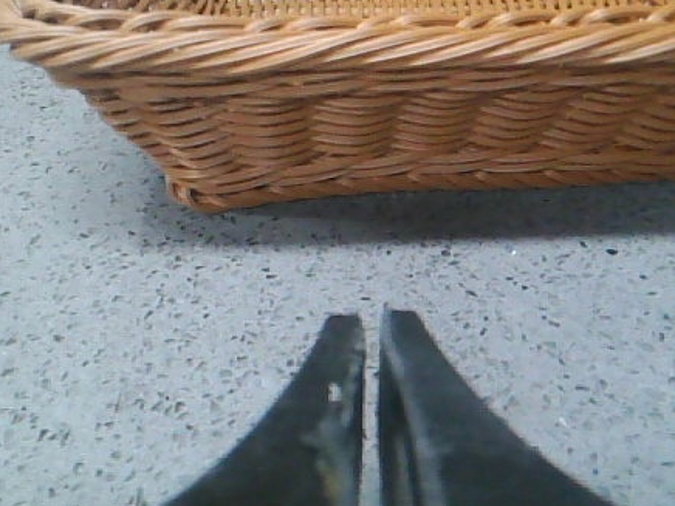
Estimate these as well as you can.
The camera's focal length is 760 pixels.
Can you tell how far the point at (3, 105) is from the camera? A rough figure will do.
0.28 metres

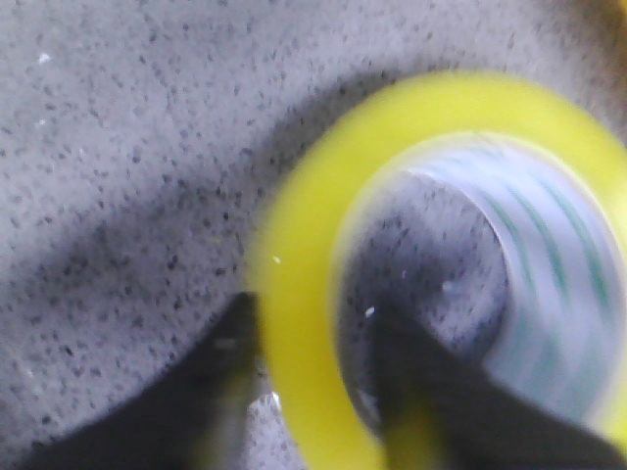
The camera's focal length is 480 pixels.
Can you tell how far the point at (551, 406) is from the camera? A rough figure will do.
0.14 metres

